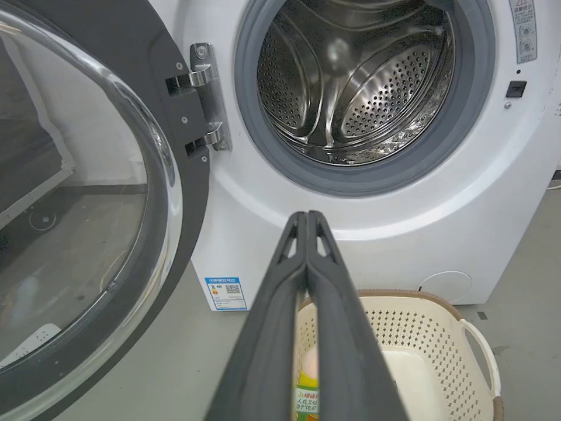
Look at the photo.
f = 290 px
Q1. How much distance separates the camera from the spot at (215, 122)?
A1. approx. 402 mm

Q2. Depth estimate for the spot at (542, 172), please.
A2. approx. 377 mm

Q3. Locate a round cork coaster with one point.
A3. I don't see the round cork coaster anywhere in the frame.

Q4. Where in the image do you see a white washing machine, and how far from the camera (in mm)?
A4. (269, 198), 477 mm

